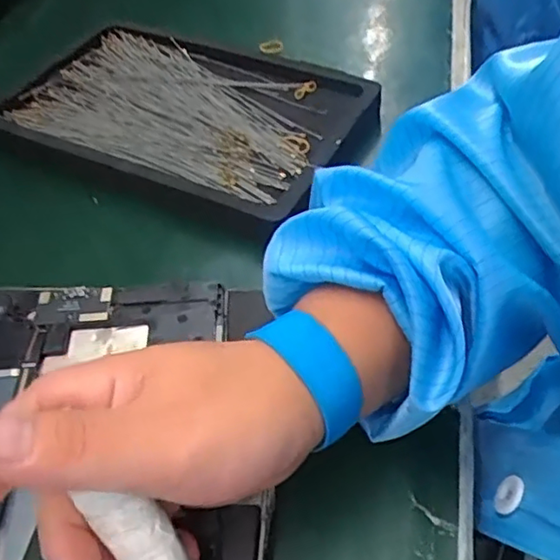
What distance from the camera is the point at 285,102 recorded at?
0.434 m

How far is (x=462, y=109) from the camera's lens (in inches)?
10.62

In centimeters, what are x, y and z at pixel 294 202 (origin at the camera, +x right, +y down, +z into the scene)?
(0.9, -4.5, 35.6)

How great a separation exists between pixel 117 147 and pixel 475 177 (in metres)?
0.247

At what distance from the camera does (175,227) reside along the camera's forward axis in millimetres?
373

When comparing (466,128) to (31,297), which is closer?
(466,128)

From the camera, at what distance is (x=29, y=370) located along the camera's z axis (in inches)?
11.17

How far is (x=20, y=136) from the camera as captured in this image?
0.417 metres

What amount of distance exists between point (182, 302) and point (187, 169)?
4.45 inches

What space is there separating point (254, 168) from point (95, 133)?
11.5cm

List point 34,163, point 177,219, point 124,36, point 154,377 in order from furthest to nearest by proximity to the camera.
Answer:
point 124,36 > point 34,163 > point 177,219 > point 154,377

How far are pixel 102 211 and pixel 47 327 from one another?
0.116 metres

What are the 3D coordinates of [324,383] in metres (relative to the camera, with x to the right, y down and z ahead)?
(0.016, 0.036, 0.212)

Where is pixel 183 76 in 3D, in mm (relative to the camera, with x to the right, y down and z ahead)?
(-70, -148, 450)

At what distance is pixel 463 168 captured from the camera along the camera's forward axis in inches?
9.93

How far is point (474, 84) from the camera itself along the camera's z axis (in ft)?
0.952

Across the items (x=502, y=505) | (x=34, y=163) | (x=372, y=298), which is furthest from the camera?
(x=34, y=163)

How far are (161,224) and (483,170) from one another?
0.202 metres

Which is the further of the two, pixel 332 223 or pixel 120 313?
pixel 120 313

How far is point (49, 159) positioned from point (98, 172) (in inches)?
1.59

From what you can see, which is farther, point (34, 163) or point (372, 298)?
point (34, 163)

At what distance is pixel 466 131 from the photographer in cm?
25.2

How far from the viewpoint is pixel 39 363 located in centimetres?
28.7
